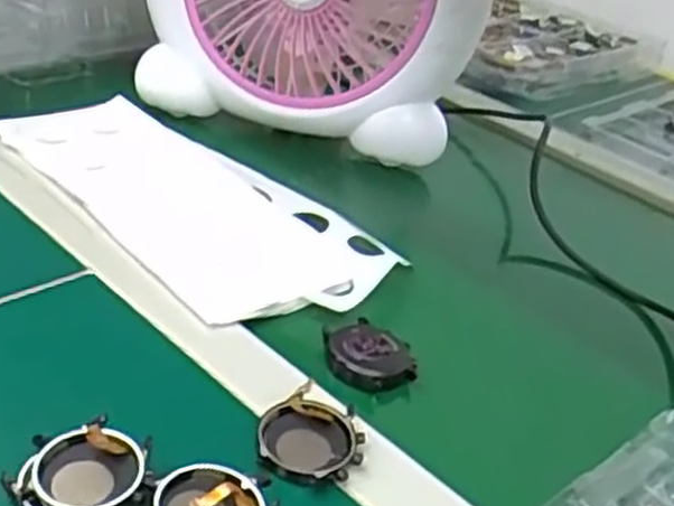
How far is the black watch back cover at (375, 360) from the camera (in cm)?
47.3
